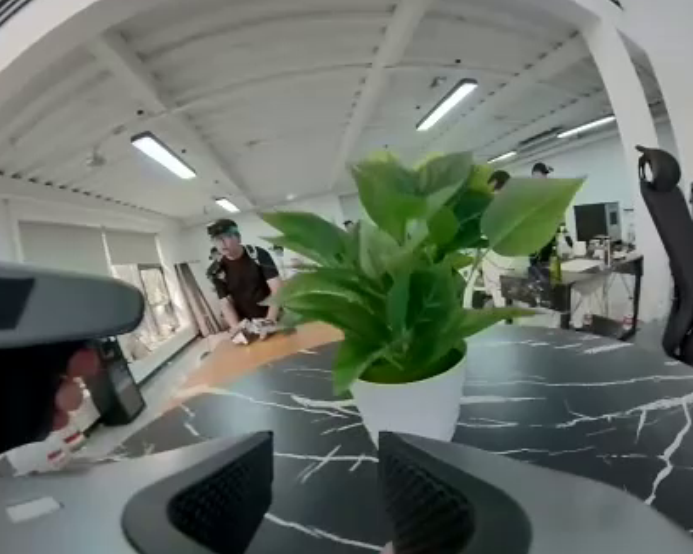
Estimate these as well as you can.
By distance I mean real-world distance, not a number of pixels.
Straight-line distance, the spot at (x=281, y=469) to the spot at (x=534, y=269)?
185.0 cm.
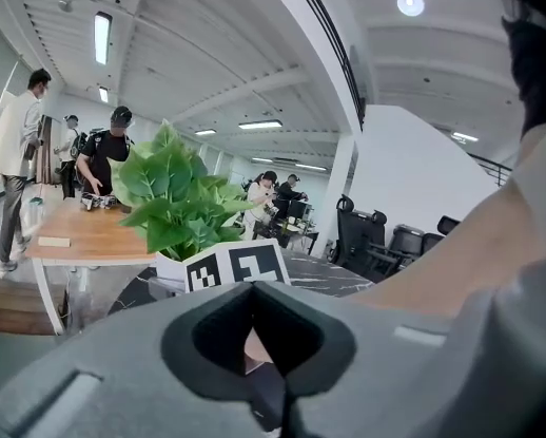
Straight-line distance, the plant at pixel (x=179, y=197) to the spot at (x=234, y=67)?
269.3 cm.
